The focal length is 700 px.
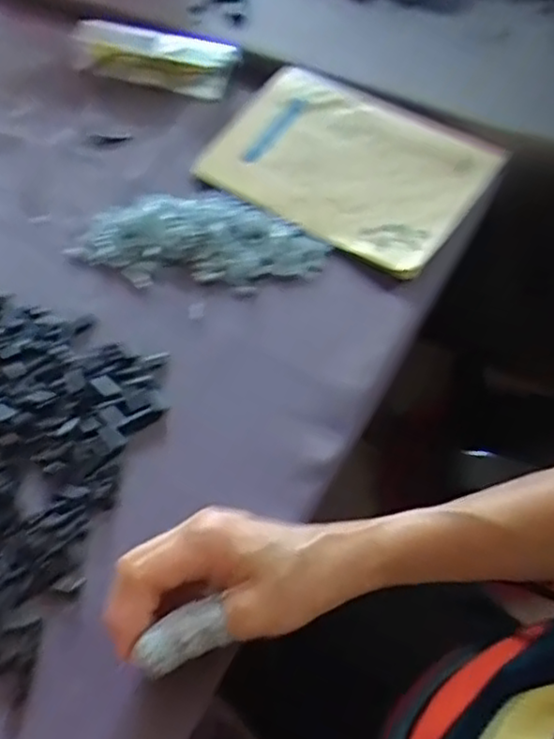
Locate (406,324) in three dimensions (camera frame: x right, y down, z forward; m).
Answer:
(0.090, -0.031, 0.497)

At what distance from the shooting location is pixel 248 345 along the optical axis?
49.1 cm

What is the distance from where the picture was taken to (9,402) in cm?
45.7

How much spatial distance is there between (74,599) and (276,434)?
0.514ft

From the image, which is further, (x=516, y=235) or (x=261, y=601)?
(x=516, y=235)

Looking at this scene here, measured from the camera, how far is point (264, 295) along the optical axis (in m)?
0.51

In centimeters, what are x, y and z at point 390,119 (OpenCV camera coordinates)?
(9.5, -21.0, 58.7)

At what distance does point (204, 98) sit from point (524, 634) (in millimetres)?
509

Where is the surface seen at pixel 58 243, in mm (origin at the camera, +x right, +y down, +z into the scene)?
(-175, -101, 549)

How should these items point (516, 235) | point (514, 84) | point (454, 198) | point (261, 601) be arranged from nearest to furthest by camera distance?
point (261, 601) → point (454, 198) → point (516, 235) → point (514, 84)

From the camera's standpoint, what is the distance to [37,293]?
514 mm

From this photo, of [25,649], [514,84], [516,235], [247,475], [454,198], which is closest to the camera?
[25,649]

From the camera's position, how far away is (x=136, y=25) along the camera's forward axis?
25.78 inches

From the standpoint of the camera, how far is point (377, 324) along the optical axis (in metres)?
0.50

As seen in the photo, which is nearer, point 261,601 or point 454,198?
point 261,601

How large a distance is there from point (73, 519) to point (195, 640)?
121 millimetres

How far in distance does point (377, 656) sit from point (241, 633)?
190 millimetres

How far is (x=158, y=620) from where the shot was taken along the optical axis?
1.110 ft

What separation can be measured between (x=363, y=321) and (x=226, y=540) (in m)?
0.22

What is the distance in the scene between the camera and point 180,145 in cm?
62.2

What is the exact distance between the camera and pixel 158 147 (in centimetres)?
61.7

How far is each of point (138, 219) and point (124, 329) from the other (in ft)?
0.33

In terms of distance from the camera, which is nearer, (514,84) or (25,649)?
(25,649)
